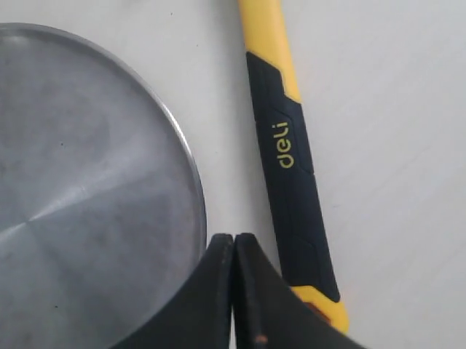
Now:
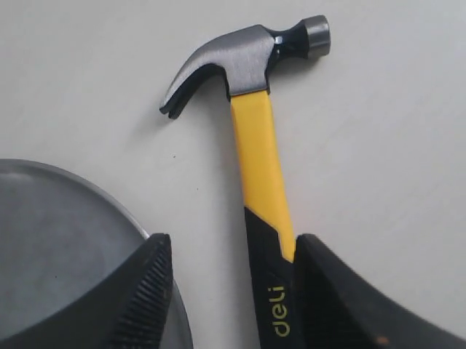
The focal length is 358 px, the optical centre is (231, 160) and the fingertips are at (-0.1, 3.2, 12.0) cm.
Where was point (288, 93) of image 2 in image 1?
out of view
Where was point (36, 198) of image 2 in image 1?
[35, 63]
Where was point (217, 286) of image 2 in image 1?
[222, 138]
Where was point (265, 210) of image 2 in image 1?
[266, 51]
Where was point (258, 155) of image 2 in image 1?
out of view
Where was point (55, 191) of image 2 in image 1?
[54, 54]
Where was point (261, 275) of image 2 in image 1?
[265, 113]
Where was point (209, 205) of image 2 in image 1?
[210, 61]
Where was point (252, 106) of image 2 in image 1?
out of view
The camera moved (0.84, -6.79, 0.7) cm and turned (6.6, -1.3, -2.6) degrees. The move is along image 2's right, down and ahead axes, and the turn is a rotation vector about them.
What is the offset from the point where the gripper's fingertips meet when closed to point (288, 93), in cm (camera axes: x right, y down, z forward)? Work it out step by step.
In image 1: out of view, so can't triangulate
Estimated depth ~ 23.3 cm
Right of the camera = (x - centre x) * depth / focal length = (288 - 231) * 23.3 / 358 = 3.7 cm
Down from the camera = (y - centre y) * depth / focal length = (93 - 160) * 23.3 / 358 = -4.4 cm
Offset = (right, down, depth) - fingertips = (3.7, -4.4, 23.3) - (-0.1, 3.2, 12.0) = (3.8, -7.6, 11.3) cm
Would the fingertips close on that exact spot? no
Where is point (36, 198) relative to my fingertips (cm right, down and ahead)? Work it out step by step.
In image 1: (35, 63)
Lens distortion: small
Corrected for the turn = (35, 63) rotated by (-6.6, 1.3, 2.6) degrees = (54, 99)
Shift in y = 99 - 198 = -99 px
Pixels from centre = 99 - 160 = -61 px
Depth = (focal length * move down - pixels from centre * move ahead) / shift = (358 * (-6.79) - (-61) * 0.7) / (-99) = (-2430.82 - (-42.7)) / (-99) = -2388.12 / (-99) = 24.1 cm
Right of the camera = (x - centre x) * depth / focal length = (36 - 231) * 24.1 / 358 = -13.1 cm
Down from the camera = (y - centre y) * depth / focal length = (198 - 160) * 24.1 / 358 = 2.6 cm
Offset = (right, down, depth) - fingertips = (-13.1, 2.6, 24.1) - (-0.1, 3.2, 12.0) = (-13.0, -0.6, 12.1) cm
Would the fingertips close on that exact spot? no
